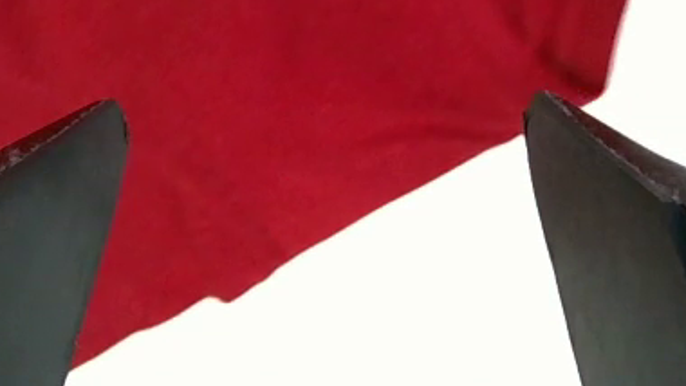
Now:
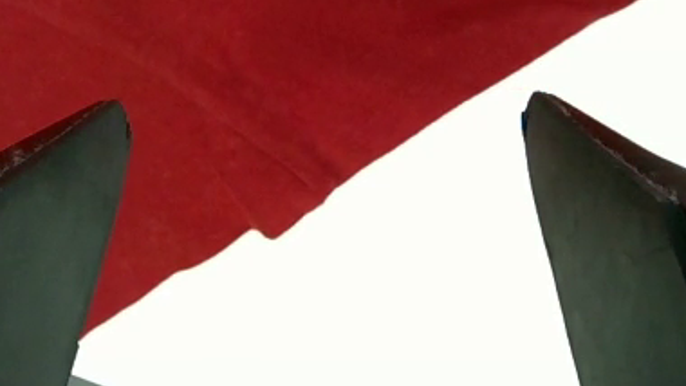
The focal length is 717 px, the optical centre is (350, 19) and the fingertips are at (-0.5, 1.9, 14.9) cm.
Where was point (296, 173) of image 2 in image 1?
[250, 251]
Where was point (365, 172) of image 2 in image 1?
[304, 255]
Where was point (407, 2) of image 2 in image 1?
[349, 125]
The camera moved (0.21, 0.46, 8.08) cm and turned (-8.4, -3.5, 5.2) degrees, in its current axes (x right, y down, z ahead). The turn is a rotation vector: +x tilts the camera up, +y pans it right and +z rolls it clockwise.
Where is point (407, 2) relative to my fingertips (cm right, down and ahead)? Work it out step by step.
Match in image 1: (349, 125)
Lens distortion: small
Corrected for the turn = (349, 125) rotated by (8.4, 3.5, -5.2) degrees = (397, 17)
Shift in y = 17 − 2 = 15 px
Pixels from centre = 17 − 19 = -2 px
Depth = (focal length × move down − pixels from centre × move ahead) ÷ shift = (717 × 0.46 − (-2) × 8.08) ÷ 15 = (329.82 − (-16.16)) ÷ 15 = 345.98 ÷ 15 = 23.1 cm
Right of the camera = (x − centre x) × depth ÷ focal length = (407 − 350) × 23.1 ÷ 717 = 1.8 cm
Down from the camera = (y − centre y) × depth ÷ focal length = (2 − 19) × 23.1 ÷ 717 = -0.5 cm
Offset = (right, down, depth) − fingertips = (1.8, -0.5, 23.1) − (-0.5, 1.9, 14.9) = (2.3, -2.4, 8.2) cm
Between the fingers? no
